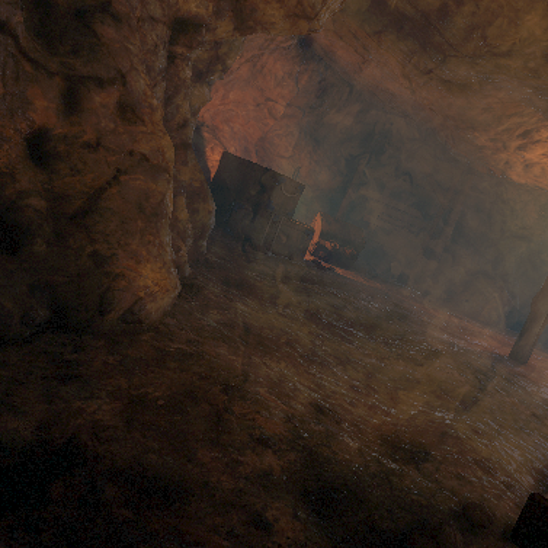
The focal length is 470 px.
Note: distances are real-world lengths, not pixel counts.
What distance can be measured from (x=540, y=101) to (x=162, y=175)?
7413mm

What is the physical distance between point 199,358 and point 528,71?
6506 millimetres

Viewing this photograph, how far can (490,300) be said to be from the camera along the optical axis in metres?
14.6

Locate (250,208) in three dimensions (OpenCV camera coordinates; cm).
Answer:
(-47, -151, 1071)

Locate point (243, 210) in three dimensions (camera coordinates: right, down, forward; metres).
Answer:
(-0.63, -1.47, 10.71)

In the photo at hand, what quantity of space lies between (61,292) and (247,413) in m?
1.49

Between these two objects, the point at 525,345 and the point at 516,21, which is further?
the point at 525,345

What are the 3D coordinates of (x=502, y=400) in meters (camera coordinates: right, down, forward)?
(2.90, 1.60, 5.61)

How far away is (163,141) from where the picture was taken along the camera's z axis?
14.5 ft

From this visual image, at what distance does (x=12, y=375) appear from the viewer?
2.64 m

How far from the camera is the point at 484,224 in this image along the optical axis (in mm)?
16002

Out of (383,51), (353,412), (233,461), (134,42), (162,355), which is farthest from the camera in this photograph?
(383,51)

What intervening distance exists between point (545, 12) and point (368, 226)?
10.9 metres

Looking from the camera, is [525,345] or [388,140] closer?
[525,345]

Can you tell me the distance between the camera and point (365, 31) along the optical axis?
852 centimetres

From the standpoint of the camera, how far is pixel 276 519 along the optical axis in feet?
7.27

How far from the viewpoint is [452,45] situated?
22.0ft

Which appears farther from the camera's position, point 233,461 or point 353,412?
point 353,412

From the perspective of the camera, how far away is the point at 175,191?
19.0 ft

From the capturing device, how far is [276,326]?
527cm

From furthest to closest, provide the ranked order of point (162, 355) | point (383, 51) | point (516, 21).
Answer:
1. point (383, 51)
2. point (516, 21)
3. point (162, 355)

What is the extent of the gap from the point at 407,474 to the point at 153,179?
3.15 meters

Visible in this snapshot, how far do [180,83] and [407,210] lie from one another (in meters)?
10.9
